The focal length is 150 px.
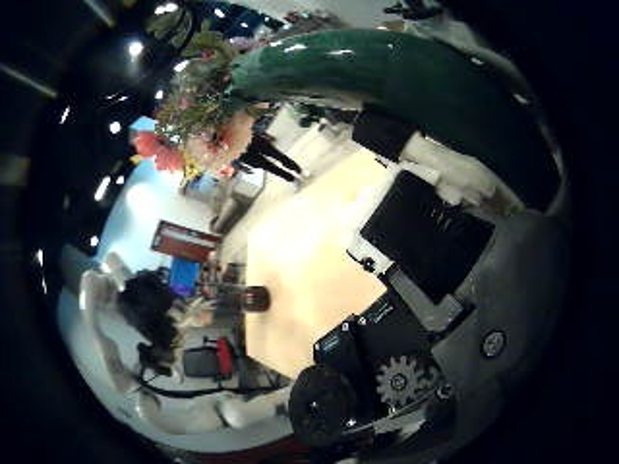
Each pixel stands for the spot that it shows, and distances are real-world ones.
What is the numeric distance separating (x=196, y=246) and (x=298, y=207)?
427.8cm

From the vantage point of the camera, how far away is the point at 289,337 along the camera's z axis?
18.24 inches

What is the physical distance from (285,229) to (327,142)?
178.4cm

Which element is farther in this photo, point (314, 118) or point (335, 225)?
point (314, 118)

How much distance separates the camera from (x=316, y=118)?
1543 mm

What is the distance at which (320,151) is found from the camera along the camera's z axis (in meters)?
1.937

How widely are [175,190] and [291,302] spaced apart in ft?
16.354

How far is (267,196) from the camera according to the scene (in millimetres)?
2677

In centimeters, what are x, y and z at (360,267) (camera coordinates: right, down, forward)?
(15.0, 10.5, 36.8)

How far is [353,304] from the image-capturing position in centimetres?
35.0

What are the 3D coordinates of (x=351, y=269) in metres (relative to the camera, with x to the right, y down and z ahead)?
(0.129, 0.115, 0.387)

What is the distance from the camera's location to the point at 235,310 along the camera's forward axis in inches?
19.52

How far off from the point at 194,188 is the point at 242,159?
330.9cm

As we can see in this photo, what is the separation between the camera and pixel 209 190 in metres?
3.822

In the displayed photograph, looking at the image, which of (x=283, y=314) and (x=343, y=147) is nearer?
(x=283, y=314)

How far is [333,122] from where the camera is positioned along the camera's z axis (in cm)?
174.1

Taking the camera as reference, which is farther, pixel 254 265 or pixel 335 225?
pixel 254 265

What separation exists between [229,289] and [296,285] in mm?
268

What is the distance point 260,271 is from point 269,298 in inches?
6.69

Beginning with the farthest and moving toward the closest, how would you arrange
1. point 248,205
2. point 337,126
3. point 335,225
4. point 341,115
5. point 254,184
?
point 248,205 → point 254,184 → point 337,126 → point 341,115 → point 335,225

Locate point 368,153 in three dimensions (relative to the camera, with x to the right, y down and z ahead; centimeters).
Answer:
(22.2, -26.0, 44.6)

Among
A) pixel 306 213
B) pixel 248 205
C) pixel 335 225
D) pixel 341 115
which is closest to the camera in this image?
pixel 335 225

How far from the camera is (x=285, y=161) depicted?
1746 mm
